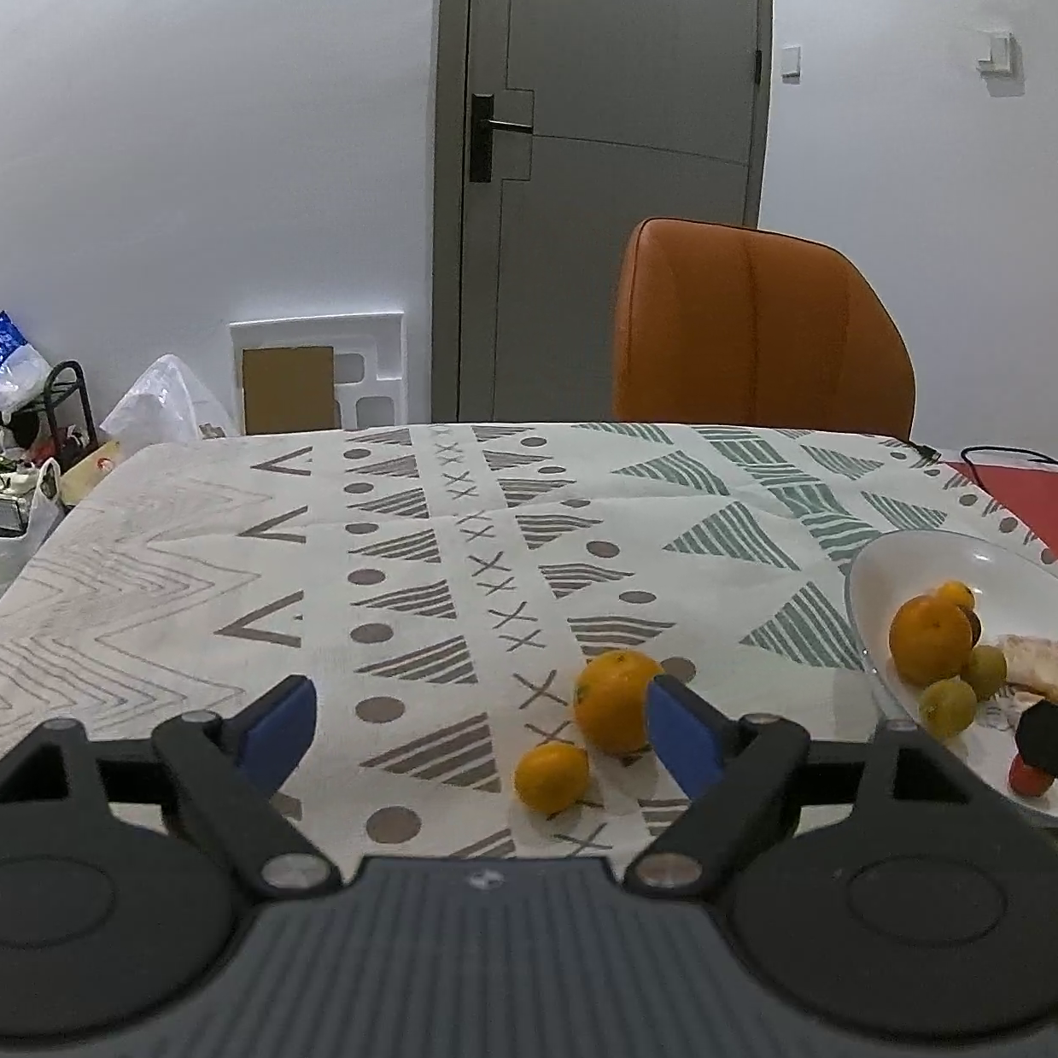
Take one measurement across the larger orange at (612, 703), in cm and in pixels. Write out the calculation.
Real size: about 3.9 cm
Opposite edges: (602, 751), (625, 649)
Size in the image = sqrt((625 - 602)^2 + (751 - 649)^2) = 105 px
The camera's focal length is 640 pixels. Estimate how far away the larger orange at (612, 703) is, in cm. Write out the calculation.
Depth = focal length * real size / size in the image = 640 * 3.9 / 105 = 23.8 cm
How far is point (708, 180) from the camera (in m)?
1.448
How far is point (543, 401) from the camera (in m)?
1.738
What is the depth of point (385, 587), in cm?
30.8
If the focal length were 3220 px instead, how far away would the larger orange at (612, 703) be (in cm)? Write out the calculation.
Depth = focal length * real size / size in the image = 3220 * 3.9 / 105 = 119.6 cm
